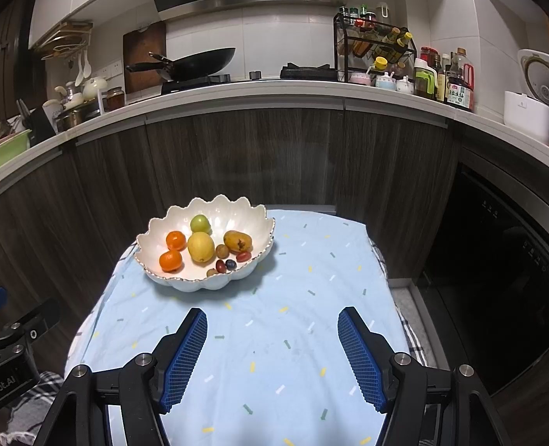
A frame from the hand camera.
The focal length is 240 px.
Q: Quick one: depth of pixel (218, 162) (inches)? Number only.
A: 27.4
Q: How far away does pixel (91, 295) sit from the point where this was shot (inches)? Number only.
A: 30.0
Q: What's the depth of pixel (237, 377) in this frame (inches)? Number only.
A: 10.5
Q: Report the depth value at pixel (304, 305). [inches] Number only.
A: 14.7
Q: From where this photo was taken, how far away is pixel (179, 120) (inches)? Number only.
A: 24.6
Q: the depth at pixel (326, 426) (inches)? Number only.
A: 7.9
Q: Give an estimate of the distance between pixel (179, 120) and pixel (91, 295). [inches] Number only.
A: 31.2
